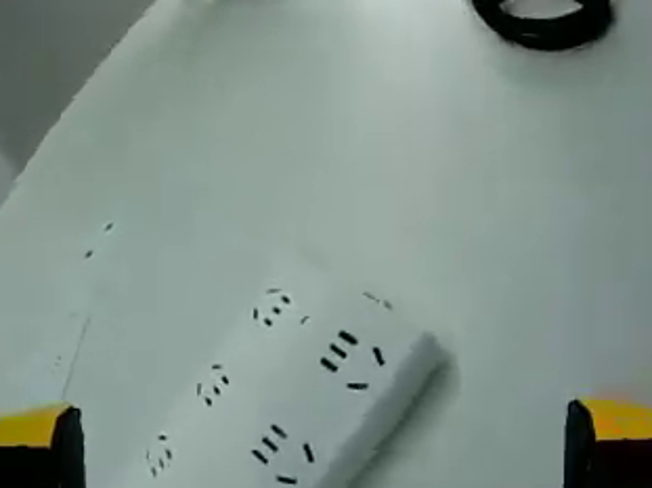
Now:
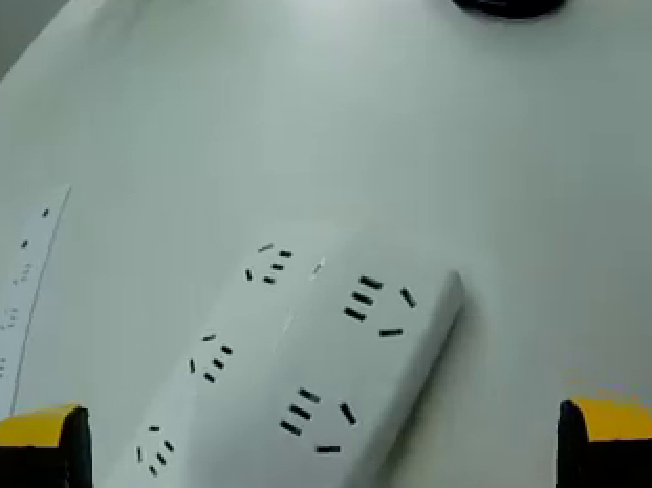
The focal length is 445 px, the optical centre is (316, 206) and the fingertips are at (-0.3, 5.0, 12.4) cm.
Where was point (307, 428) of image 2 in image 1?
[272, 458]
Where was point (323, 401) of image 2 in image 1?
[290, 438]
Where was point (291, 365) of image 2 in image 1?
[269, 403]
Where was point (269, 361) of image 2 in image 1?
[253, 396]
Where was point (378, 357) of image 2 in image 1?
[342, 406]
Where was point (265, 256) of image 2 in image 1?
[270, 298]
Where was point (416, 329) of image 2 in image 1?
[379, 386]
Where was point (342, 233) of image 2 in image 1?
[328, 289]
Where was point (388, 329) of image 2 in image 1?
[356, 383]
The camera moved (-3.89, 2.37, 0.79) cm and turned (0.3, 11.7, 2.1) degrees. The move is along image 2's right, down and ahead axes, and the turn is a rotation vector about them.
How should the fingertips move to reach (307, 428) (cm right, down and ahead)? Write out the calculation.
Same point in image 1: (272, 458)
Lens distortion: large, but it has little effect on this depth
Corrected for the turn = (272, 458) rotated by (-0.3, -11.7, -2.1) degrees = (187, 475)
Shift in x = 187 - 307 = -120 px
Pixels from centre = 187 - 316 = -129 px
Depth = (focal length * move right - pixels from centre * move ahead) / shift = (445 * (-3.89) - (-129) * 0.79) / (-120) = (-1731.05 - (-101.91)) / (-120) = -1629.14 / (-120) = 13.6 cm
Right of the camera ~ -0.3 cm
Down from the camera ~ 7.4 cm
From the fingertips = (right, down, depth) - fingertips = (-0.3, 7.4, 13.6) - (-0.3, 5.0, 12.4) = (0.0, 2.4, 1.2) cm
Between the fingers? no
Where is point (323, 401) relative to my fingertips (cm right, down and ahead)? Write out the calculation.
Same point in image 1: (290, 438)
Lens distortion: large, but it has little effect on this depth
Corrected for the turn = (290, 438) rotated by (-0.3, -11.7, -2.1) degrees = (205, 451)
Shift in x = 205 - 323 = -118 px
Pixels from centre = 205 - 316 = -111 px
Depth = (focal length * move right - pixels from centre * move ahead) / shift = (445 * (-3.89) - (-111) * 0.79) / (-118) = (-1731.05 - (-87.69)) / (-118) = -1643.36 / (-118) = 13.9 cm
Right of the camera ~ 0.3 cm
Down from the camera ~ 6.5 cm
From the fingertips = (right, down, depth) - fingertips = (0.3, 6.5, 13.9) - (-0.3, 5.0, 12.4) = (0.6, 1.5, 1.5) cm
Between the fingers? maybe
